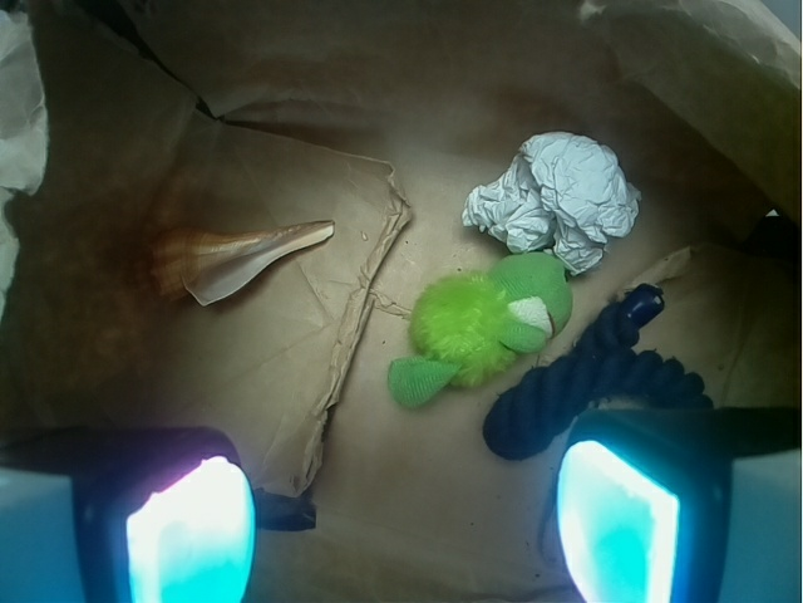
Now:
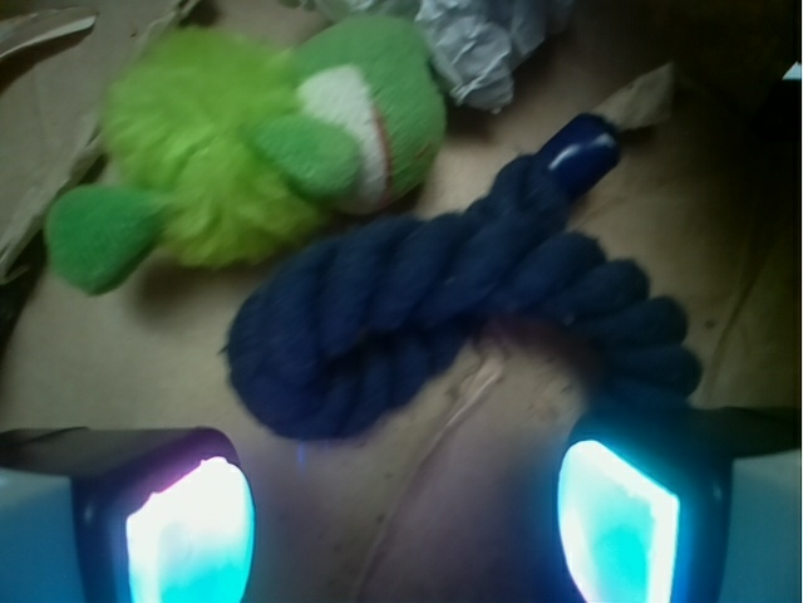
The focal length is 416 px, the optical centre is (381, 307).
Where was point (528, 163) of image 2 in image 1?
[618, 310]
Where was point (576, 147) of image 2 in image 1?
[642, 303]
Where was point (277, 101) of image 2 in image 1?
[507, 319]
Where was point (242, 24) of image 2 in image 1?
[429, 222]
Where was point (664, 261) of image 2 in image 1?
[692, 336]
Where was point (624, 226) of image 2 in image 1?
[667, 319]
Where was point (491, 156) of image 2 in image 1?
[588, 290]
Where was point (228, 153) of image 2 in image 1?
[491, 348]
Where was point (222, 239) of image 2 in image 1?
[482, 379]
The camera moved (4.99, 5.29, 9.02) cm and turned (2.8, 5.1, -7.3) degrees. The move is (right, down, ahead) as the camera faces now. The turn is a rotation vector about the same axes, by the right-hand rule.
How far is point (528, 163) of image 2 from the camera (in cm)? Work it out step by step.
Match in image 1: (618, 310)
Lens distortion: small
Without the rotation = (618, 310) rotated by (-2.8, -5.1, 7.3) degrees = (569, 356)
Parallax in y = 356 - 163 = 193 px
Pixels from centre = 356 - 307 = 49 px
Depth = (focal length · move down - pixels from centre · move ahead) / parallax = (416 · 5.29 - 49 · 9.02) / 193 = (2200.64 - 441.98) / 193 = 1758.66 / 193 = 9.1 cm
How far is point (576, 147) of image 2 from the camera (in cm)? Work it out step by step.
Match in image 1: (642, 303)
Lens distortion: small
Without the rotation = (642, 303) rotated by (-2.8, -5.1, 7.3) degrees = (591, 352)
Parallax in y = 352 - 147 = 205 px
Pixels from centre = 352 - 307 = 45 px
Depth = (focal length · move down - pixels from centre · move ahead) / parallax = (416 · 5.29 - 45 · 9.02) / 205 = (2200.64 - 405.9) / 205 = 1794.74 / 205 = 8.8 cm
